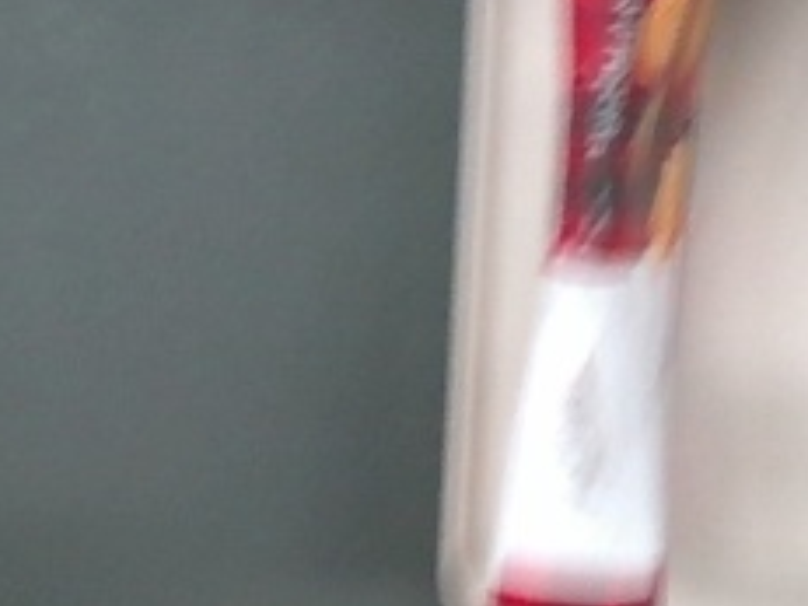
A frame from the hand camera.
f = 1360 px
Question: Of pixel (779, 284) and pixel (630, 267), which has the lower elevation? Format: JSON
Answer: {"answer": "pixel (779, 284)"}

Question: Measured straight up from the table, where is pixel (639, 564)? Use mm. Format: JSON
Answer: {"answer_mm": 103}

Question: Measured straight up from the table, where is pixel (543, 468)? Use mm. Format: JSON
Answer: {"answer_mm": 105}

